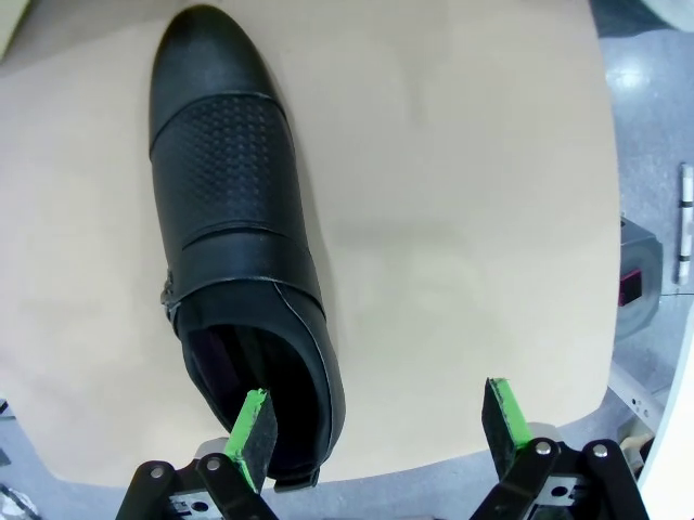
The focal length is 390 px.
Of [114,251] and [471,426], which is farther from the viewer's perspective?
[471,426]

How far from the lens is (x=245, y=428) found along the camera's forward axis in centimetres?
11.6

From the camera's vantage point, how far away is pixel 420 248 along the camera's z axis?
0.251 meters

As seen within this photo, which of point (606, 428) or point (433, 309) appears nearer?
point (433, 309)

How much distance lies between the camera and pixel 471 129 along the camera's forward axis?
229 mm

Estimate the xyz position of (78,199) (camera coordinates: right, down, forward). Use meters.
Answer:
(-0.192, -0.050, 0.234)

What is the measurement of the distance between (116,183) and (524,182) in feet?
0.904

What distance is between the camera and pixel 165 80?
0.592 feet

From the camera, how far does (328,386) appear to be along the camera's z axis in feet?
0.605

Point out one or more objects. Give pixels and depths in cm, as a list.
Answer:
- loose shoe (239, 250): 15.9 cm

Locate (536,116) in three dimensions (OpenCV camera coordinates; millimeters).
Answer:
(127, -102, 227)

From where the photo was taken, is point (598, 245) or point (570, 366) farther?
point (570, 366)

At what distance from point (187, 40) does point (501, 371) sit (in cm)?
30.8

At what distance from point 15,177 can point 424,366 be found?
13.93 inches

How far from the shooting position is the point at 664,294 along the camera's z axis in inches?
48.64

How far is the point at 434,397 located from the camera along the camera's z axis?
0.936 ft

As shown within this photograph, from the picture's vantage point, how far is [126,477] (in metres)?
0.312

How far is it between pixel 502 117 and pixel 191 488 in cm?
25.3
